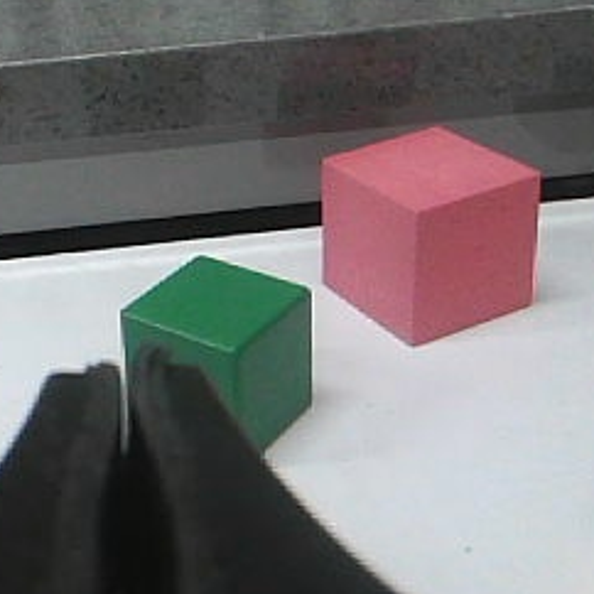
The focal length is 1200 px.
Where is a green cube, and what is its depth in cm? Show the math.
Location: (227, 320)
Edges: (155, 287), (311, 385)
Apparent span = √((311 − 155)² + (385 − 287)²) = 184 px
Physical span ≈ 6.6 cm
Depth = focal length × physical span / apparent span = 1200 × 6.6 / 184 = 43.0 cm
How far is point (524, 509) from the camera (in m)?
0.38
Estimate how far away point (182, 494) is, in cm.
8.9
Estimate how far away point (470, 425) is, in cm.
42.2
